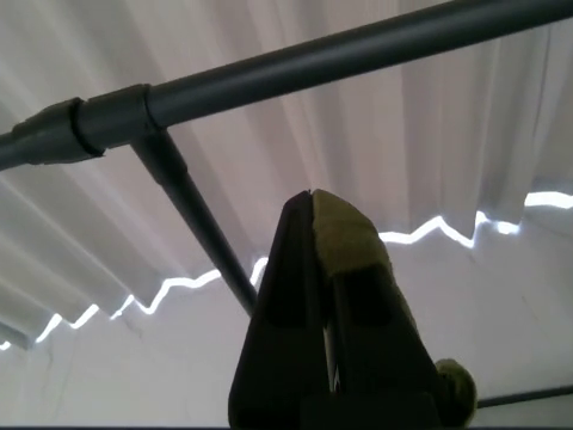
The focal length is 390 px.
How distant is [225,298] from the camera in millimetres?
1412

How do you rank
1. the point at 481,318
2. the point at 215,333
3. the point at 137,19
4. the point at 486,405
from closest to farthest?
the point at 137,19 → the point at 486,405 → the point at 481,318 → the point at 215,333

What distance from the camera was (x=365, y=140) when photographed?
1072 mm

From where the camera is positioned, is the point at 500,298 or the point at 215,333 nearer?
the point at 500,298

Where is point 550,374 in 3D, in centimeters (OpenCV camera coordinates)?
(70.5, 42.5, 103.8)

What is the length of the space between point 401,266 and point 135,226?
890mm

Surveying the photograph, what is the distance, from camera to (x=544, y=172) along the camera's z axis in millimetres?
1239

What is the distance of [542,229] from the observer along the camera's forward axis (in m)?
1.284

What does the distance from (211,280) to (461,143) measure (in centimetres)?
96.5

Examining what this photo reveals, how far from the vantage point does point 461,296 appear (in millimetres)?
1219

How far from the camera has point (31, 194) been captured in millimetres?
1050

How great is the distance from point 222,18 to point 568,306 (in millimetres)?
1204

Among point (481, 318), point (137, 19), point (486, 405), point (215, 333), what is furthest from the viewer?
point (215, 333)

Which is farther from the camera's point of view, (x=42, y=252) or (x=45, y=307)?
(x=45, y=307)

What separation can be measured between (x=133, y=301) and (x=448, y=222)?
47.19 inches

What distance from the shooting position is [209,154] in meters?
1.057

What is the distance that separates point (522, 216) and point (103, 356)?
5.069 feet

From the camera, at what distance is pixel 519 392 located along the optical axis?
1.029 meters

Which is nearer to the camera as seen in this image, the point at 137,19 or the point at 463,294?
the point at 137,19

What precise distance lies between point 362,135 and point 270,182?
29.0cm

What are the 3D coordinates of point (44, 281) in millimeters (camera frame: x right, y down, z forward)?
(-846, 233, 1338)

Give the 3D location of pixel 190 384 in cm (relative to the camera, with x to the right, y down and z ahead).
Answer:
(-31.3, 55.1, 125.3)

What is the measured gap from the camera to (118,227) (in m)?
1.246
